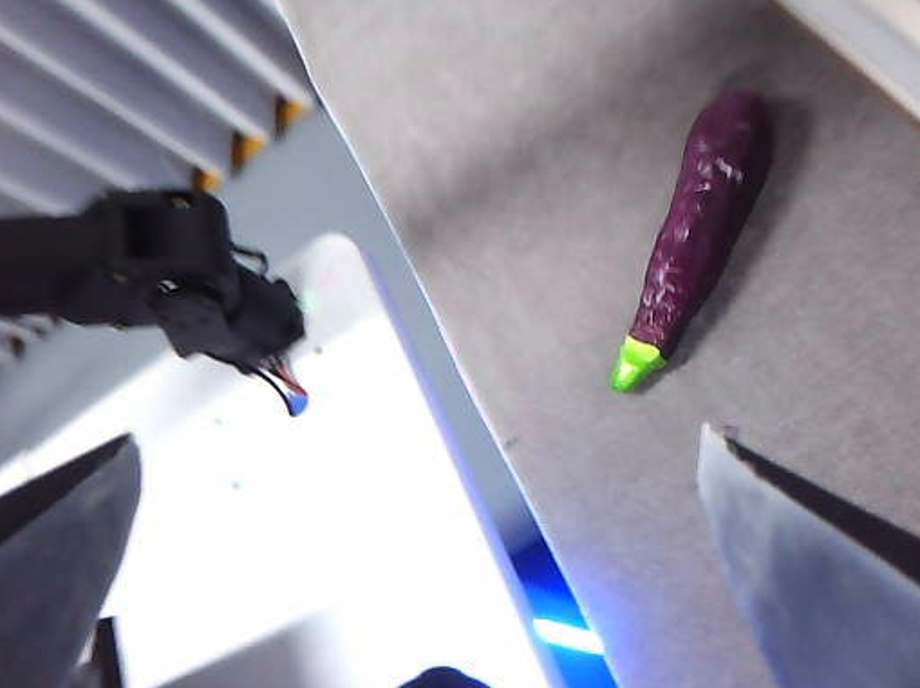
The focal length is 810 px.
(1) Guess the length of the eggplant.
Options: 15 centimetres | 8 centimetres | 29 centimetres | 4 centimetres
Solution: 15 centimetres
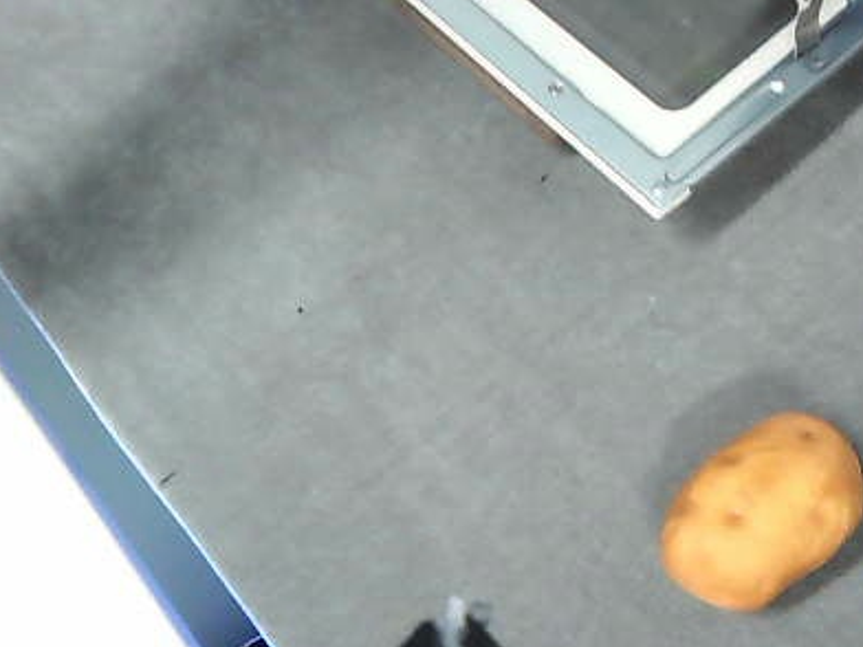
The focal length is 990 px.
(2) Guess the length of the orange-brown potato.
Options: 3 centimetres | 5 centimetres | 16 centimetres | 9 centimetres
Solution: 9 centimetres
